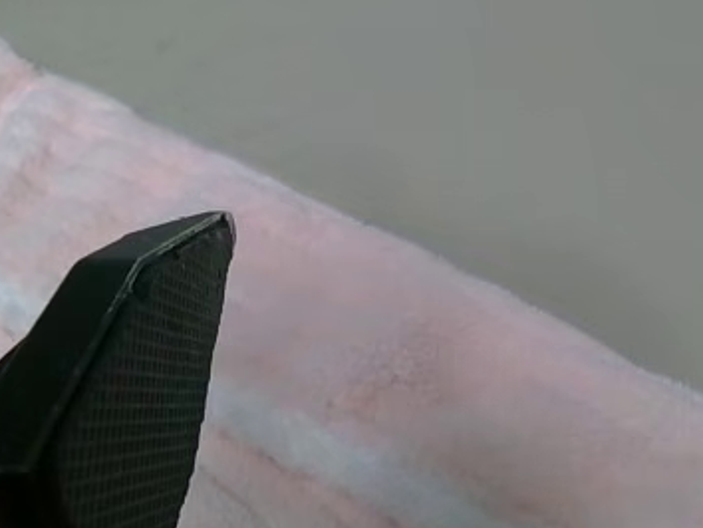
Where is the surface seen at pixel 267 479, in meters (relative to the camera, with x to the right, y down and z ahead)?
(-0.017, 0.044, 0.169)

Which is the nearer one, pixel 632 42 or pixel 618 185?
pixel 618 185

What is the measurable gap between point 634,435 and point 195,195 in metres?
0.14

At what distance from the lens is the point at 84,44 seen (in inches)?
13.11

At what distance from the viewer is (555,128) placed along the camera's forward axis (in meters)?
0.26

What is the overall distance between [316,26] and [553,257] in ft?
0.56

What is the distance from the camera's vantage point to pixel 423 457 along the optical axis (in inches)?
6.47

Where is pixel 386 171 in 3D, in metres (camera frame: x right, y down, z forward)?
(0.011, -0.029, 0.243)

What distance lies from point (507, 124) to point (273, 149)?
79 millimetres

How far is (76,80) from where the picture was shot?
1.009ft

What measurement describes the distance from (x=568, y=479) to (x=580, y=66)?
0.592ft

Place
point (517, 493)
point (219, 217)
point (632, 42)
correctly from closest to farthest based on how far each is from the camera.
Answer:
point (219, 217), point (517, 493), point (632, 42)

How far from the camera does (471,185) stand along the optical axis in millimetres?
235

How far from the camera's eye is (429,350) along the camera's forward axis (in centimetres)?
18.4

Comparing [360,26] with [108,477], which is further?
[360,26]

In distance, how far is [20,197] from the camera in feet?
0.81

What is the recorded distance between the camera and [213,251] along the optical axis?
0.325 feet

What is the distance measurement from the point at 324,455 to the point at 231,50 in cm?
19.9

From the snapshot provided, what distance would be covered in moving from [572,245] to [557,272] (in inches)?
0.50

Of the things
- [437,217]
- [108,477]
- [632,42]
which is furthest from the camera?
[632,42]

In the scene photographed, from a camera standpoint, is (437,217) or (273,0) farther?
(273,0)

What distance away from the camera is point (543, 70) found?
0.940 feet

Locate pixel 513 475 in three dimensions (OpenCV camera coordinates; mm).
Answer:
(33, 42, 160)
